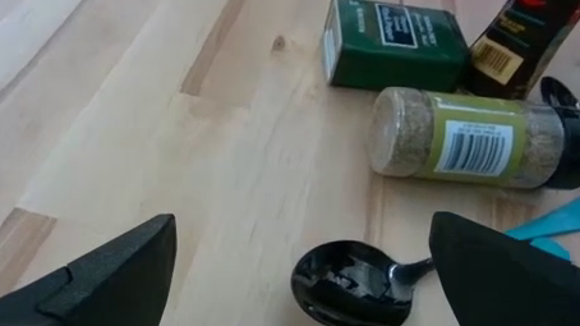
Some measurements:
If the black spoon at [353, 287] were slid to the green box at [392, 45], which way would it move in the image, down or up? -> Up
To bring the black spoon at [353, 287] to the herb jar at [516, 145], should the robot move it toward the left or the right side of the image? -> Right
OK, so which way does the green box at [392, 45] need to be slid to line up with the gripper, left or right in this view? -> Left
The black spoon at [353, 287] is the goal: which vertical direction on screen gets the herb jar at [516, 145] there? -> Down
If the robot picked up the black spoon at [353, 287] and carried it to the green box at [392, 45], would that object end up farther from the camera or closer to it than where it started? -> Farther
